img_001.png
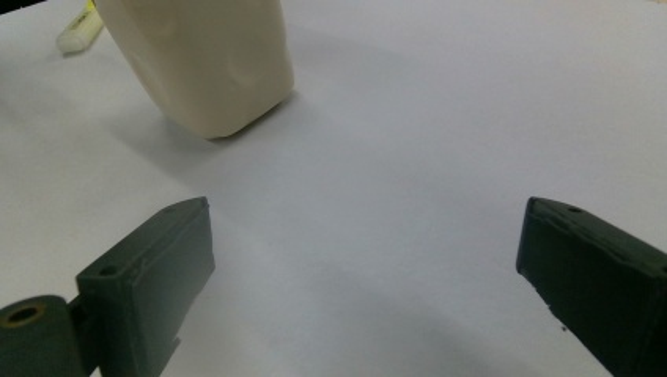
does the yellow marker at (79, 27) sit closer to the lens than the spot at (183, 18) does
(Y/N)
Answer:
N
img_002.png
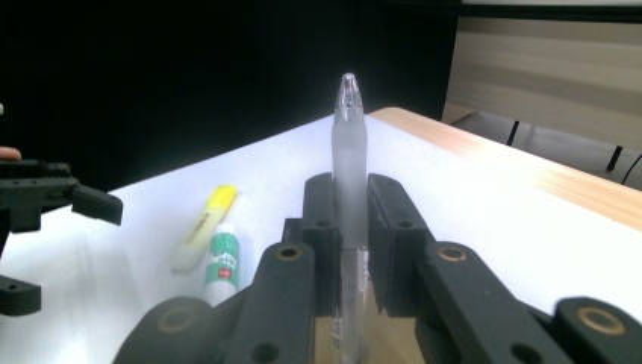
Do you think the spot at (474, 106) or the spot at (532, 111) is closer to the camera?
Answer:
the spot at (532, 111)
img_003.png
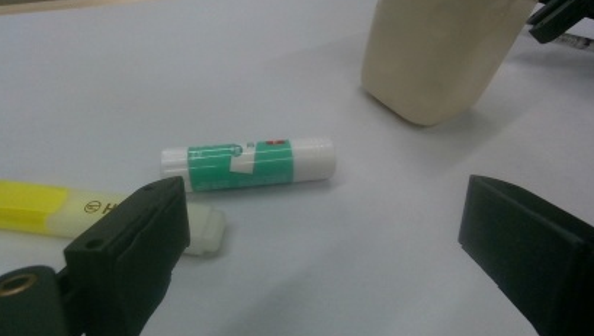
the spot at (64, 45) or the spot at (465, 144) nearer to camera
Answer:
the spot at (465, 144)
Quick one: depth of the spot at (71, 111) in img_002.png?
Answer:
64.1 cm
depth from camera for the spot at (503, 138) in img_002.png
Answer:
180.3 cm
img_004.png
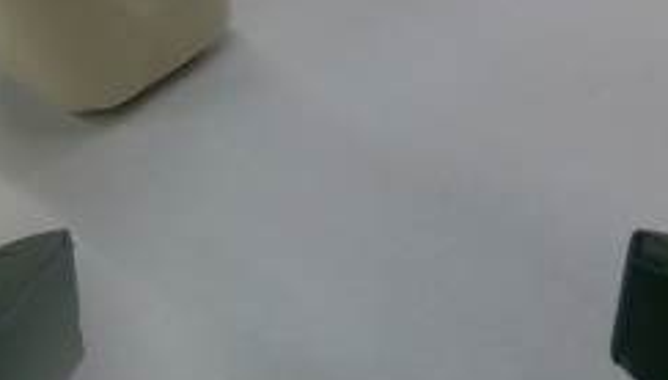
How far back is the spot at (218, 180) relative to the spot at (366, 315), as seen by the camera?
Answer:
3.3 cm
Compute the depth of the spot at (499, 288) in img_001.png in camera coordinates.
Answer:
13.7 cm
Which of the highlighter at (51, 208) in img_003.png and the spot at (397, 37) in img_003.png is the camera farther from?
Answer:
the spot at (397, 37) in img_003.png
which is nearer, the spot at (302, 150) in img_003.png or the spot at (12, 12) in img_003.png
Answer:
the spot at (302, 150) in img_003.png
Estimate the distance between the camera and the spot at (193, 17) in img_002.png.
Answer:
70.0 cm
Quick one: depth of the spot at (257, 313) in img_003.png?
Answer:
14.2 cm
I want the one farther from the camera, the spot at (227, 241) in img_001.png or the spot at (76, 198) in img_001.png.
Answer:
the spot at (76, 198) in img_001.png
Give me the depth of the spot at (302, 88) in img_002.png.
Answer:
91.8 cm
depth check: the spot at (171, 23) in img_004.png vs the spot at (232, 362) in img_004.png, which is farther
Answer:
the spot at (171, 23) in img_004.png
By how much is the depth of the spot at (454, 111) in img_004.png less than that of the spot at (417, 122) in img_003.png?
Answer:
3.3 cm
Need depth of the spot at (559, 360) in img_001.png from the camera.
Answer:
11.9 cm
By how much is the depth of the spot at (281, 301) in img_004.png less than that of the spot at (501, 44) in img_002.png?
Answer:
123.7 cm
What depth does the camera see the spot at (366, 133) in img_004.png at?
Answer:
19.8 cm
